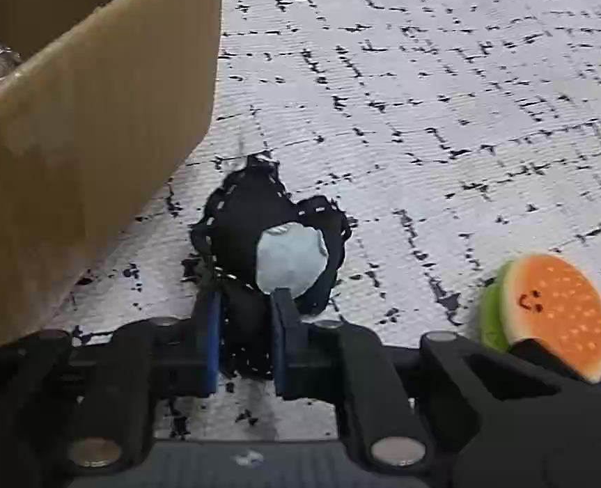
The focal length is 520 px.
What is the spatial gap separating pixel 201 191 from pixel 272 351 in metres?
0.08

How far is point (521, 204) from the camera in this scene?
222 mm

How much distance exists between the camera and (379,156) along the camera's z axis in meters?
0.22

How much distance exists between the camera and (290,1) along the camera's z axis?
26.5 centimetres

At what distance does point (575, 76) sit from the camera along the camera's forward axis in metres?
0.30

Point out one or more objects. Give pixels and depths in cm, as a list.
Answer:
- burger plush (555, 305): 16.5 cm
- patterned bed cover (495, 75): 27.6 cm
- cardboard box (86, 124): 9.9 cm

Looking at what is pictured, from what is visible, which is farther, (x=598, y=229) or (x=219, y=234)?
(x=598, y=229)

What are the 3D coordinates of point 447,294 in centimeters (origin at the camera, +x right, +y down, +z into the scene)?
(5.6, 2.0, 19.1)

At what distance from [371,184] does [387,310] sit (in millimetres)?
55

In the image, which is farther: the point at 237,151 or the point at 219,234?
the point at 237,151

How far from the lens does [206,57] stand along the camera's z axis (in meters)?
0.14

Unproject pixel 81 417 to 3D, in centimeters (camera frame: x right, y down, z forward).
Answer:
(-3.1, 2.6, 6.8)

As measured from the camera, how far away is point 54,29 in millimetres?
167

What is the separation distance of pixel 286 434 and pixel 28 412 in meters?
0.10

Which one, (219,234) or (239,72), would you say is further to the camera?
(239,72)

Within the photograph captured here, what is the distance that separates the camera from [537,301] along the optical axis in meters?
0.17

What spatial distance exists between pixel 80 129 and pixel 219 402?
9.2cm

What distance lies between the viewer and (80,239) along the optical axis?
0.12 meters
